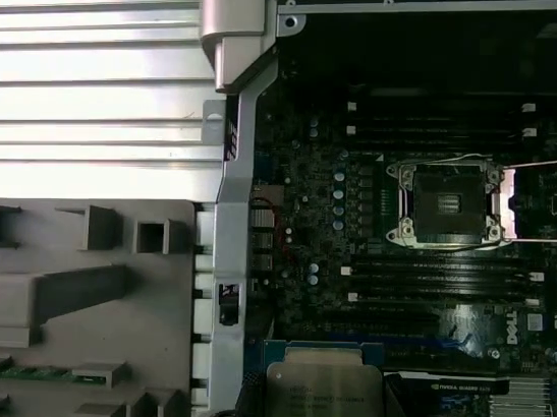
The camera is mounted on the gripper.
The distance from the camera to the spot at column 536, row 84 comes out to 31.4 cm.
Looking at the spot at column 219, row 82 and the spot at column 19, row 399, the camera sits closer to the spot at column 219, row 82.
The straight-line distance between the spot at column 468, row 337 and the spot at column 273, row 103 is 24.1 cm.
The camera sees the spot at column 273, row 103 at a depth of 27.1 cm.
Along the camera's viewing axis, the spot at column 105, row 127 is 38.2 cm out.
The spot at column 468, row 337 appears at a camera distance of 32.6 cm.
